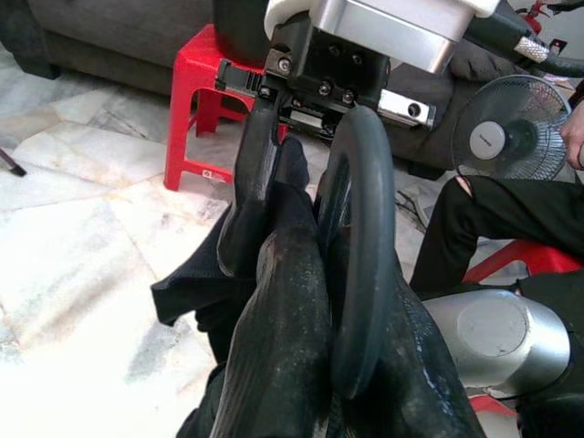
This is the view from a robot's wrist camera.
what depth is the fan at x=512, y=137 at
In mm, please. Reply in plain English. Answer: The fan at x=512, y=137 is at a depth of 1017 mm.
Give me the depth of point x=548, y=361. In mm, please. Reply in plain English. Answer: Point x=548, y=361 appears at a camera distance of 274 mm.
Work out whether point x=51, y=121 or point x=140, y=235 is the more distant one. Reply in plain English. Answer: As for point x=51, y=121 and point x=140, y=235, the farther away is point x=51, y=121.
